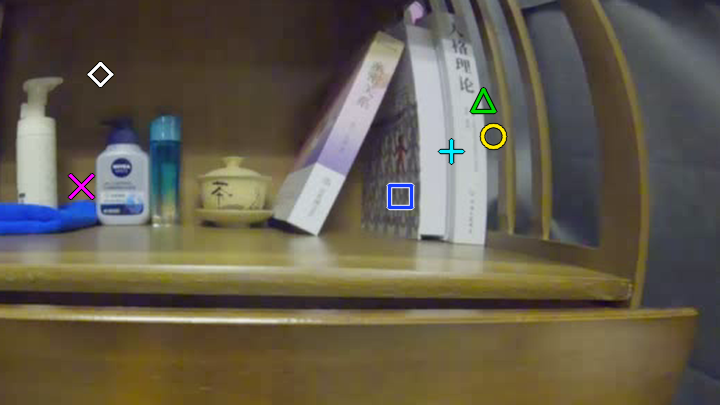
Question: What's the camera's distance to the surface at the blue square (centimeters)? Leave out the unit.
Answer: 45.5

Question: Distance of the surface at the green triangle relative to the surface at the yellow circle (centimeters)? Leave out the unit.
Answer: 4.7

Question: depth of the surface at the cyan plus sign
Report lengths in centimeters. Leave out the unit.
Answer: 42.2

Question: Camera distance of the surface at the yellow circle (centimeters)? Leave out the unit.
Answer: 43.1

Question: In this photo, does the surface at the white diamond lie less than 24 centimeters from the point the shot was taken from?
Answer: Nope

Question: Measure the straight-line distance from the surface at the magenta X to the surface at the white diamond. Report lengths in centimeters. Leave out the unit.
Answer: 17.1

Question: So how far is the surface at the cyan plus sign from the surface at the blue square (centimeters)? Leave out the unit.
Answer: 7.7

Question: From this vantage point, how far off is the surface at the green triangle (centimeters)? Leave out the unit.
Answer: 44.5

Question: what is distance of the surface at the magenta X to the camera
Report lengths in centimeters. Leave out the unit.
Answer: 46.2

